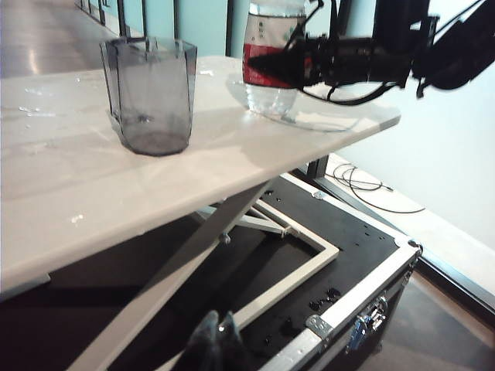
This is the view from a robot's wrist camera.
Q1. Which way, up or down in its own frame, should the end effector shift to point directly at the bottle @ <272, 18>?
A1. Up.

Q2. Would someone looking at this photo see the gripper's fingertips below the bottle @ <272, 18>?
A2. Yes.

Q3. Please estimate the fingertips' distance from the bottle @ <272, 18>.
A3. 16.2 in.

